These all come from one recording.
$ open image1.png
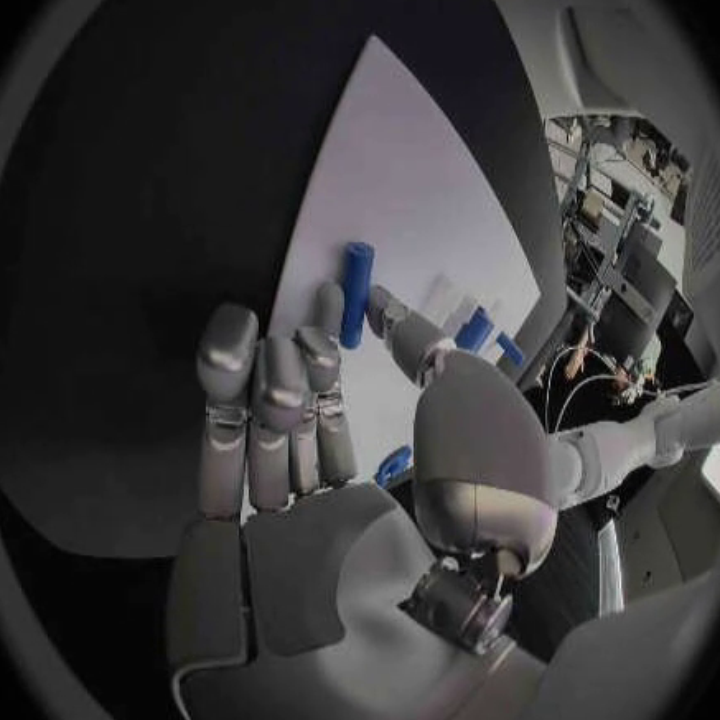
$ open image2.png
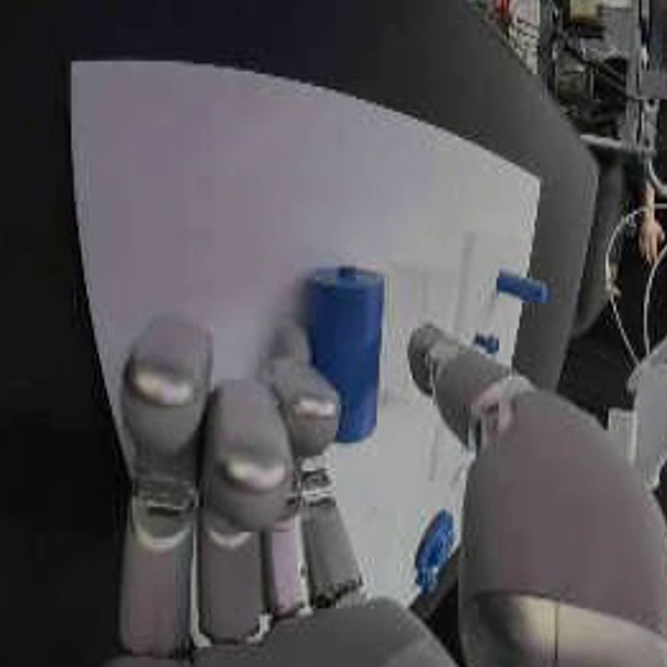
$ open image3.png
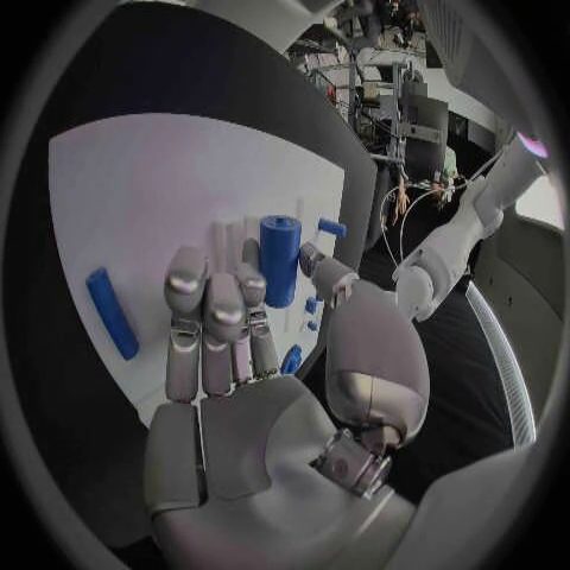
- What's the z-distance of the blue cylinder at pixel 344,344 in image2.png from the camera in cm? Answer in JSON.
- {"value_cm": 13.3}
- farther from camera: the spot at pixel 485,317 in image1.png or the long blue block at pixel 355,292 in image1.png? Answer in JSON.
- {"value": "spot at pixel 485,317 in image1.png"}
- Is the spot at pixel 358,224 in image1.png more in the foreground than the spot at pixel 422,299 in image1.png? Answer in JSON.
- {"value": true}
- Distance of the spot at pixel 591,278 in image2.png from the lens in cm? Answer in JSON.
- {"value_cm": 120.8}
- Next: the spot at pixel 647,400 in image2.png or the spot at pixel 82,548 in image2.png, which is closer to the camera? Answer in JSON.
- {"value": "spot at pixel 82,548 in image2.png"}
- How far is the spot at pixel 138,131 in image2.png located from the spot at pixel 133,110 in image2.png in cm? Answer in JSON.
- {"value_cm": 0.6}
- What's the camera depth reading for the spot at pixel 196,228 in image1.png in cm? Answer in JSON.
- {"value_cm": 7.2}
